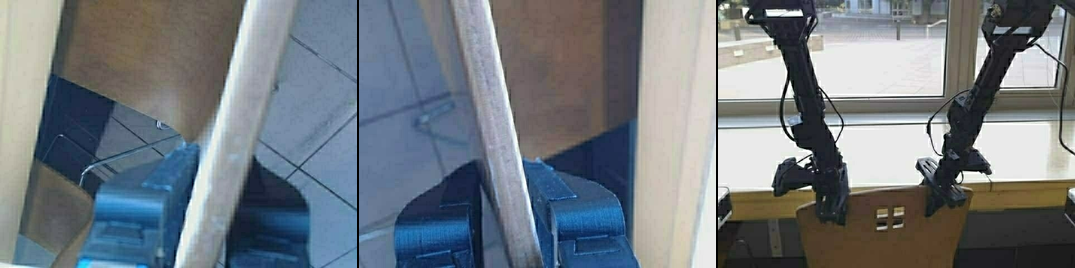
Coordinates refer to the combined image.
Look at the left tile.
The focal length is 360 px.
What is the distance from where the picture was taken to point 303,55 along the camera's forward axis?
2.470 ft

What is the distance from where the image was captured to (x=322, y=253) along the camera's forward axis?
104.6 centimetres

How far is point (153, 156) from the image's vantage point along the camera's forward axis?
3.571 ft

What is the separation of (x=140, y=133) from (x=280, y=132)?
41.2 centimetres

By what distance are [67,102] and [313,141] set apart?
72.8 cm

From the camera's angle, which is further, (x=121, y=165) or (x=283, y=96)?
(x=121, y=165)

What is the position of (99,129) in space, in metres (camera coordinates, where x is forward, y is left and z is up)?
(1.113, 0.295, -0.017)

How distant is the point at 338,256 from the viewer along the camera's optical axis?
103.8 cm

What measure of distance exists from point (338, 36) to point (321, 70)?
0.078 meters

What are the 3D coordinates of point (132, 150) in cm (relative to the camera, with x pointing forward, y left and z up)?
(110.8, 19.4, -8.4)

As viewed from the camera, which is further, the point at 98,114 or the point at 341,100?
the point at 98,114

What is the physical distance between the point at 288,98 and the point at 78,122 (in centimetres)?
66.6

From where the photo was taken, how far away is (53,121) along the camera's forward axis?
1182 mm

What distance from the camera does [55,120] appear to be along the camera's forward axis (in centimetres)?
117.4

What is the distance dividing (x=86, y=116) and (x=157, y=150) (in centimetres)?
25.0

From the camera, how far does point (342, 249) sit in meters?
1.016

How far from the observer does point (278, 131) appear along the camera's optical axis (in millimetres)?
871

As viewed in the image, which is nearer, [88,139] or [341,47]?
[341,47]

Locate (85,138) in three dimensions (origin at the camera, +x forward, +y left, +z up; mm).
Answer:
(1164, 358, -47)

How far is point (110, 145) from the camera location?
1136 millimetres

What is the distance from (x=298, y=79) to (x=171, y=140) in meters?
0.403
